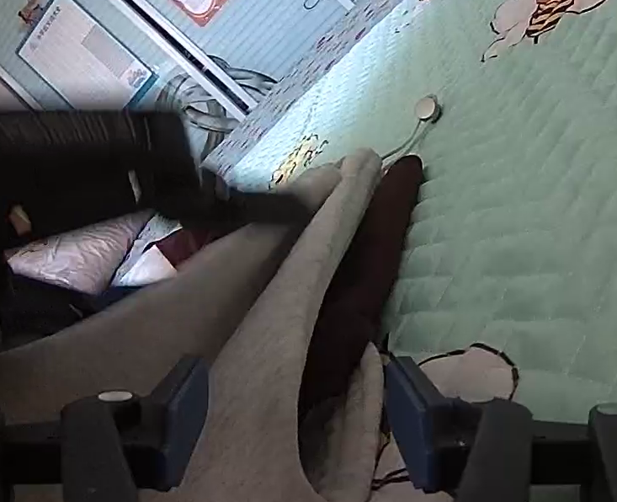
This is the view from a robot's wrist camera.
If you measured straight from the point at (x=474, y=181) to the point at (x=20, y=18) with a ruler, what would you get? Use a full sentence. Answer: The real-world distance between the point at (x=474, y=181) and the point at (x=20, y=18) is approximately 293.3 cm.
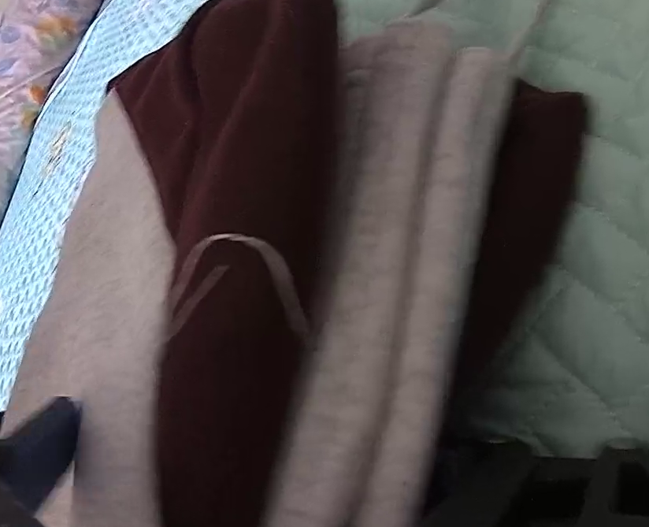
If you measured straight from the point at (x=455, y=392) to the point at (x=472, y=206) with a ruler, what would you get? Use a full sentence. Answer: The real-world distance between the point at (x=455, y=392) and the point at (x=472, y=206) is approximately 4.3 cm.
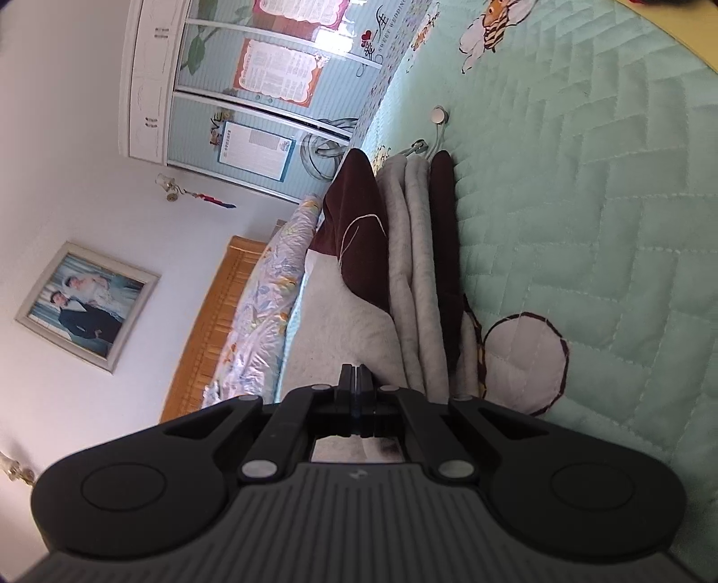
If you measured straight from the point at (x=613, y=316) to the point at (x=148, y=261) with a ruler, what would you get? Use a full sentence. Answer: The real-world distance between the point at (x=613, y=316) and the point at (x=148, y=261) is approximately 247.6 cm.
